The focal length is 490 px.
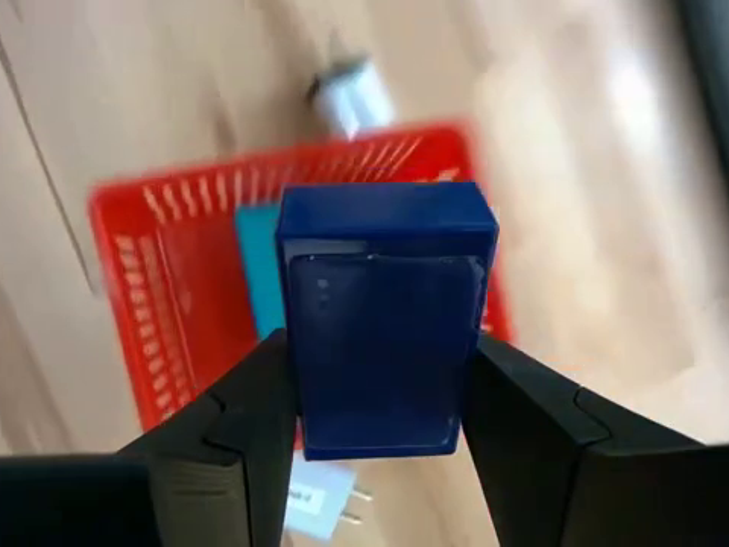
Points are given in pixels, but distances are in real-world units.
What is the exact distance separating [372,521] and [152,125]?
0.231 m

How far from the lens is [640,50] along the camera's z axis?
0.999 feet

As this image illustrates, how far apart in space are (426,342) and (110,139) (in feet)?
0.673

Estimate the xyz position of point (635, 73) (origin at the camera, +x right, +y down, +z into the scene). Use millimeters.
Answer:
(164, -121, 304)

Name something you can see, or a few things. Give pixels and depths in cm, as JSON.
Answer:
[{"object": "red basket", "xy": [146, 289], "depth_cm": 20.1}, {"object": "dark blue block", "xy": [386, 306], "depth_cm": 8.4}, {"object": "teal block", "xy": [258, 263], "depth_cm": 21.7}]

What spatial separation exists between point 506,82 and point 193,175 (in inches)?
7.41

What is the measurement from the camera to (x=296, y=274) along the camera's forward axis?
7.9cm

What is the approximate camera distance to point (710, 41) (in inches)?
11.90

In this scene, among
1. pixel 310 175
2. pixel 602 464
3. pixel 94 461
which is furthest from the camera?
pixel 310 175

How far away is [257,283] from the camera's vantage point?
0.218m

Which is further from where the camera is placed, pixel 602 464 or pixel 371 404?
pixel 371 404

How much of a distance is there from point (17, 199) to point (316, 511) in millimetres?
200

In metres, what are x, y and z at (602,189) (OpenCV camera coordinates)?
(0.141, -0.050, 0.299)

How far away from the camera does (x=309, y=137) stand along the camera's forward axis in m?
0.251

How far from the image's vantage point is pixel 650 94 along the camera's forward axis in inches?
12.08

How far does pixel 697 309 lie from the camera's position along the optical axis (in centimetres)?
31.7

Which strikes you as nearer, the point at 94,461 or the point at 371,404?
the point at 94,461

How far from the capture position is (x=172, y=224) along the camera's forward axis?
0.229 metres
